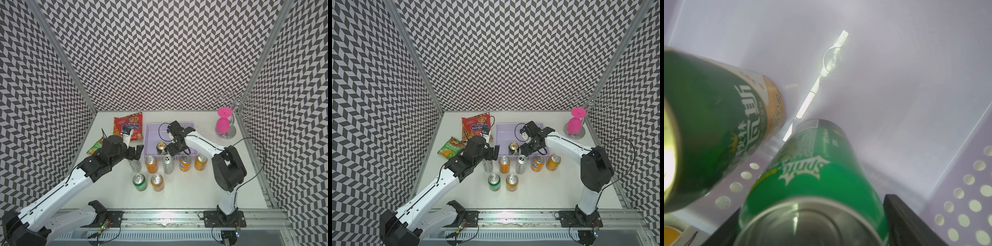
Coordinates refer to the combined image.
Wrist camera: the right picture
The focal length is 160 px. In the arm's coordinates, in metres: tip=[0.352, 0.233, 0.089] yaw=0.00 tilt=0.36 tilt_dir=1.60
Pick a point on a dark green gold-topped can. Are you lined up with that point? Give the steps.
Dark green gold-topped can: at (685, 120)
Where the gripper would land: (813, 154)
Offset right in the image ≈ -0.044 m
Offset up in the image ≈ 0.051 m
Image right, in the arm's axes = (cos(yaw), sin(yaw)) = (cos(0.00), sin(0.00)) = (1.000, 0.000)
Image up, in the arm's axes = (-sin(yaw), cos(yaw)) = (0.000, 1.000)
Move = offset right × image right + offset up × image up = -0.044 × (1.000, 0.000) + 0.051 × (0.000, 1.000) = (-0.044, 0.051) m
New position = tip + move = (0.352, 0.233) + (-0.044, 0.051) = (0.308, 0.284) m
Length of the move = √((-0.044)² + 0.051²) = 0.067 m
Lined up (within 0.02 m)? 0.067 ≥ 0.02, so no
